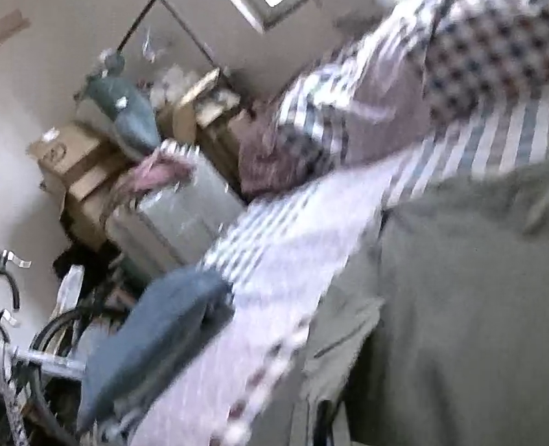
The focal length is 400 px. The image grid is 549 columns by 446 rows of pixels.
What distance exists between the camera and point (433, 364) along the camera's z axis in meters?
0.299

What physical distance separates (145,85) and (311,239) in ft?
4.943

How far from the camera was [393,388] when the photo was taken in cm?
30.5

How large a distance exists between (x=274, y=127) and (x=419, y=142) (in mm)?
459

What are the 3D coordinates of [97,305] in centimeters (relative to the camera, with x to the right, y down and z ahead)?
(-77.6, 32.1, 159.2)

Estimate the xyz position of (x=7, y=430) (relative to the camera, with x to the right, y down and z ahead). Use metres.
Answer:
(-1.256, 0.834, 1.330)

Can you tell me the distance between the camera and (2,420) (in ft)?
4.410

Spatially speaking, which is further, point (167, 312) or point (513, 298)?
point (167, 312)

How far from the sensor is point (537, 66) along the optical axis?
0.619 m

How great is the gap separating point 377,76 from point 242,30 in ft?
3.207

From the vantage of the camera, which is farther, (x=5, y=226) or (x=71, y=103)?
(x=71, y=103)

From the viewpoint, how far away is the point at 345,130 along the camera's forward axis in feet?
3.106

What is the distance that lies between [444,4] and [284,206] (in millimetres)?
630

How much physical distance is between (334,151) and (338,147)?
0.042ft

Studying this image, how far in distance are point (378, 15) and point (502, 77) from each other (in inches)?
27.43

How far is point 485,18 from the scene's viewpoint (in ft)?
2.127

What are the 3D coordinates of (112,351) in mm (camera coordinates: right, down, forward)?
(-321, 233, 704)

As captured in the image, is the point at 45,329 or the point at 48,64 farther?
the point at 48,64

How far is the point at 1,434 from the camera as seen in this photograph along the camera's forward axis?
4.275ft

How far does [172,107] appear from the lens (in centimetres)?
167.7

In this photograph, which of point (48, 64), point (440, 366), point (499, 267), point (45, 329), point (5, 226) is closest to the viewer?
point (440, 366)

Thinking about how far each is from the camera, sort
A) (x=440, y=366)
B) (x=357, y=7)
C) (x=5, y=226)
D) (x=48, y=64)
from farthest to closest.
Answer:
1. (x=48, y=64)
2. (x=5, y=226)
3. (x=357, y=7)
4. (x=440, y=366)

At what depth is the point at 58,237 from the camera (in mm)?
1893
